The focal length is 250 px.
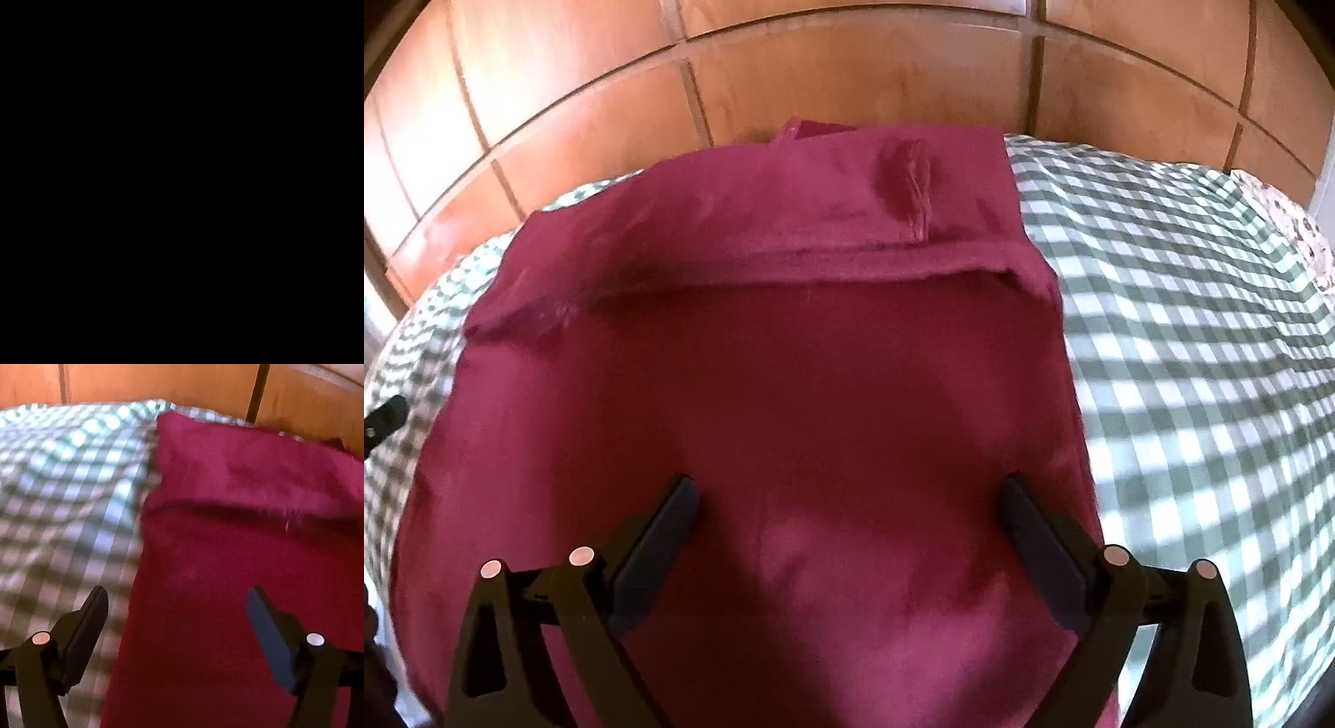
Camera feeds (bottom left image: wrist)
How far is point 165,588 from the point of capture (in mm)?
177

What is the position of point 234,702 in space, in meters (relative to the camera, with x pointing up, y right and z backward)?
(-0.097, 0.033, -0.129)

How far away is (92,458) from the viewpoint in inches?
10.38

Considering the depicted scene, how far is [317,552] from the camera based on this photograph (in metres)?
0.210

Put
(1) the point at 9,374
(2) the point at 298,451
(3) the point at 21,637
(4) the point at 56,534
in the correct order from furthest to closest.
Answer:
(1) the point at 9,374 > (2) the point at 298,451 > (4) the point at 56,534 > (3) the point at 21,637

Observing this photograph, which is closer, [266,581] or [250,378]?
[266,581]

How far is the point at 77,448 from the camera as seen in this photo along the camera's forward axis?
0.891ft

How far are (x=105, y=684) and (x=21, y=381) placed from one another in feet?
1.944

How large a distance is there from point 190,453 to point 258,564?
138mm

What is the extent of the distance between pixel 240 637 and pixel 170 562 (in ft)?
0.253

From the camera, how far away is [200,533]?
208 millimetres

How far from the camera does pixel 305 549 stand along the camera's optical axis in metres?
0.211

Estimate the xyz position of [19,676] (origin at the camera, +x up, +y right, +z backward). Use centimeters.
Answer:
(-4.0, -4.7, -5.4)

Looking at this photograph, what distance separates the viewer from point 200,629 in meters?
0.160

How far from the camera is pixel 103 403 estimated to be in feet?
1.280

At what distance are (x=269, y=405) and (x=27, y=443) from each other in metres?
0.440

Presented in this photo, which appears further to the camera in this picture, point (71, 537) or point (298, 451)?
point (298, 451)

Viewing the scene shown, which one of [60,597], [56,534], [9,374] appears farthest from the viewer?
[9,374]

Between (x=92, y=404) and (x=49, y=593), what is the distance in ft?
1.266

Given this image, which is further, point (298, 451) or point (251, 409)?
point (251, 409)

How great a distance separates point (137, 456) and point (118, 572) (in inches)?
5.84

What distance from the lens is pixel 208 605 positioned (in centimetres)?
17.1

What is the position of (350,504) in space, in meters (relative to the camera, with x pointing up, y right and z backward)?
(0.043, 0.192, -0.231)
